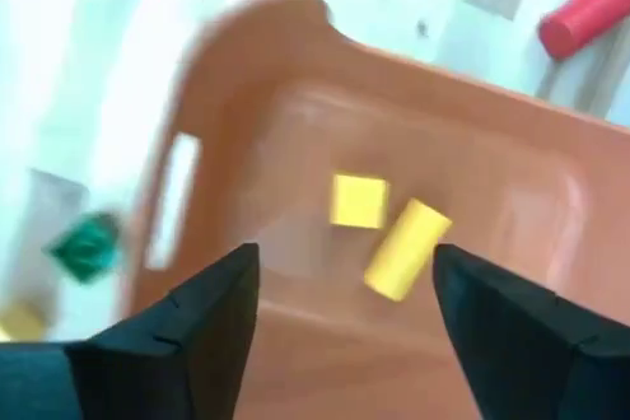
Q: Should you shift left or right to be lined up with the orange bin located at [573, 195]? Tell me briefly.
A: Right!
Q: How much more must the gripper move forward for its fingers to be level with the green block located at [83, 250]? Tell me briefly.
A: About 120 millimetres along the axis.
Q: You're looking through the wrist camera. How would you move to aim straight at the red block located at [609, 0]? Tell me briefly.
A: Roughly 167 millimetres right and 81 millimetres up.
Q: Under 300 millimetres from my fingertips to the yellow block located at [402, 255]? Return a boolean.
A: True
Q: Along the tool's pointing axis, how far past the tip is the orange bin located at [573, 195]? Tell me briefly.
A: About 168 millimetres, forward only.
Q: From the fingertips, how far forward (along the gripper axis) is the red block located at [609, 0]? Tell me briefly.
A: That'd be 170 millimetres.
Q: Say whether the arm needs to shift left or right to align with the green block located at [83, 250]. Tell me briefly.
A: It's left for the green block located at [83, 250].
